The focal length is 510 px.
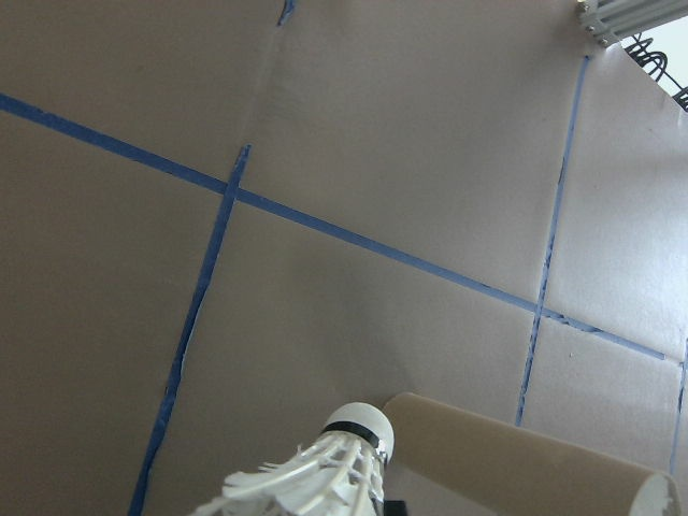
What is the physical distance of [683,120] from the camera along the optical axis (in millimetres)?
776

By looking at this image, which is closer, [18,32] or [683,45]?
[18,32]

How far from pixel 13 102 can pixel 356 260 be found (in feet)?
0.899

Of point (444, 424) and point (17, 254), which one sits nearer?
point (17, 254)

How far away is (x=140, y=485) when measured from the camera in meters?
0.354

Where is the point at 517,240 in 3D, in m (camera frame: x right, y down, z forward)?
(0.195, -0.031, 0.568)

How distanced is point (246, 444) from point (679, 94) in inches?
32.03

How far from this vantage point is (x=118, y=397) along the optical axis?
34.6cm

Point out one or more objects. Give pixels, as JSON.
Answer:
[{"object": "shuttlecock", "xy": [334, 462]}, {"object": "bucket", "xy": [516, 462]}]

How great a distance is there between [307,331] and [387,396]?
0.105m

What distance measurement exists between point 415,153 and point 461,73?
109 millimetres

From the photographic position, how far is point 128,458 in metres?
0.350

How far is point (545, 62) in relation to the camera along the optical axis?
59.6 cm

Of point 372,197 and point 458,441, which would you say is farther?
point 372,197

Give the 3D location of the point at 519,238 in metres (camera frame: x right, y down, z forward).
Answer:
(0.198, -0.033, 0.570)

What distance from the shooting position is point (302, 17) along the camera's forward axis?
0.422 m

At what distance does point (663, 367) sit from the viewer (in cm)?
74.1

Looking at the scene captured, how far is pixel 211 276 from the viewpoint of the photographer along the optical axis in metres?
0.381
